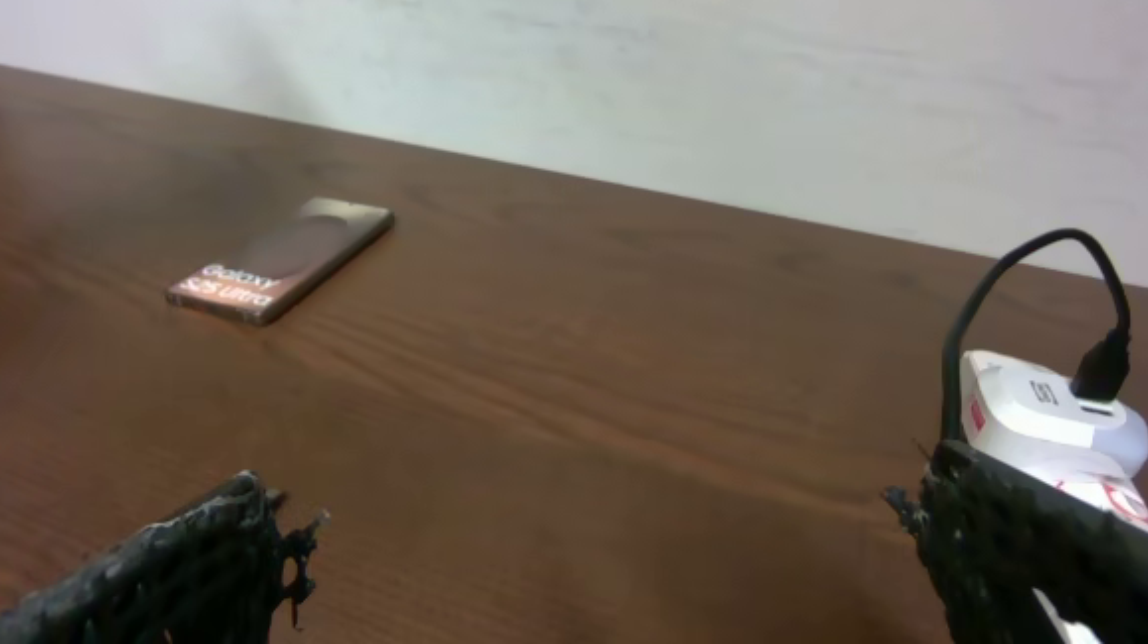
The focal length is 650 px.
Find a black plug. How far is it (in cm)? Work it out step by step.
Pixel: (1107, 359)
Endpoints: (1089, 398), (1122, 331)
Apparent span = √((1122 − 1089)² + (398 − 331)²) = 75 px
Real span ≈ 3.4 cm
Distance = focal length × real span ÷ apparent span = 650 × 3.4 ÷ 75 = 29.5 cm
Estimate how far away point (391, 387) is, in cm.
36.1
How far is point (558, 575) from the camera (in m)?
0.268
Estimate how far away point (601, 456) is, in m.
0.327
